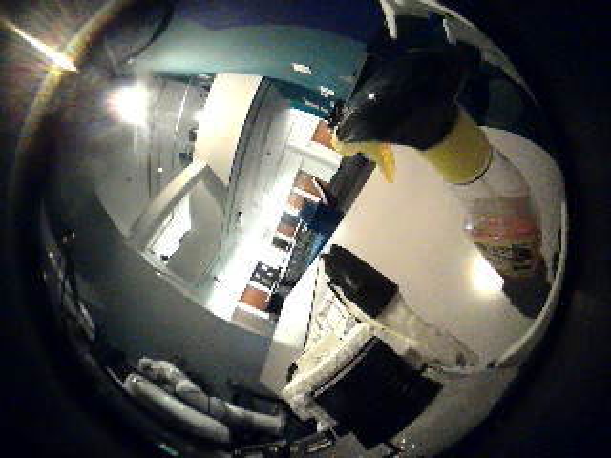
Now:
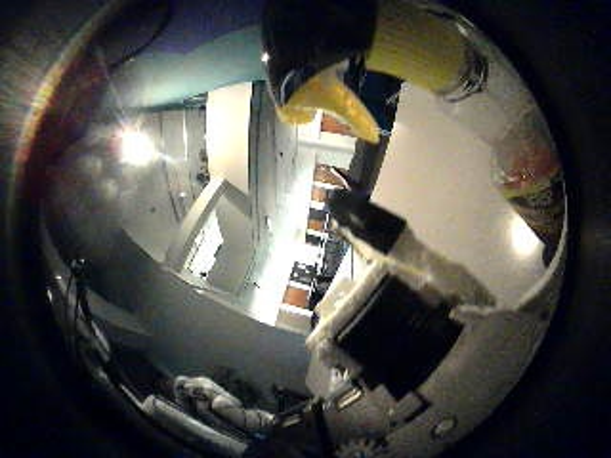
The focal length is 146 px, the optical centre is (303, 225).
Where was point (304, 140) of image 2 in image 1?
[293, 144]
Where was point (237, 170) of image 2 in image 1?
[222, 159]
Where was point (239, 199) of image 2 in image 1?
[217, 188]
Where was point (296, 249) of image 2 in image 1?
[262, 249]
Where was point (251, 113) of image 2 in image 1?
[251, 107]
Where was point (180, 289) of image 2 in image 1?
[141, 268]
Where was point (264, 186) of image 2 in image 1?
[245, 181]
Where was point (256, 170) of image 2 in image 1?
[241, 164]
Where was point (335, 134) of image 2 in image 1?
[323, 146]
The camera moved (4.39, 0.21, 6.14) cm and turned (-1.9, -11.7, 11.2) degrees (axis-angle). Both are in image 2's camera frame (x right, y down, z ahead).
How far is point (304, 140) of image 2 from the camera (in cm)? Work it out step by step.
Same point in image 1: (293, 144)
Lens distortion: too large to triangulate
Depth by eye ≈ 512.5 cm
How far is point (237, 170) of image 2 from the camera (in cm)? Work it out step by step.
Same point in image 1: (222, 159)
Lens distortion: too large to triangulate
Depth by eye ≈ 328.7 cm
